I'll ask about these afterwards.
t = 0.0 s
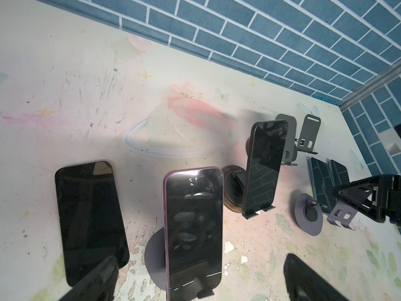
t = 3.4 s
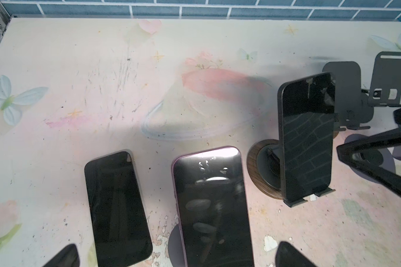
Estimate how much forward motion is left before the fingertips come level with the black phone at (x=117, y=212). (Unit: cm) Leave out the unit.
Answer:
14.8
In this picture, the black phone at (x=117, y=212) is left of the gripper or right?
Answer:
left
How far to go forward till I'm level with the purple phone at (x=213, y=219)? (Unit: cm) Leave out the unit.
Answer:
7.9
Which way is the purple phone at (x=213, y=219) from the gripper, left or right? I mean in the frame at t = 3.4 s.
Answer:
right
